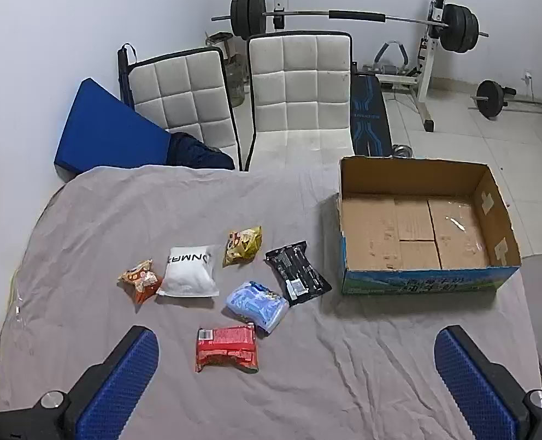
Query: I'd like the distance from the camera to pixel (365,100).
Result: 189 centimeters
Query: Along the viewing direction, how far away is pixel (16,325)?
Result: 58 centimeters
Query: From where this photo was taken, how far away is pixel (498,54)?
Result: 192 centimeters
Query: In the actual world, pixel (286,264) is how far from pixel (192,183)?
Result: 32 centimeters
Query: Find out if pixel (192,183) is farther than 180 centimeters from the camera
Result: No
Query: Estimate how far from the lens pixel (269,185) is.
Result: 77 centimeters
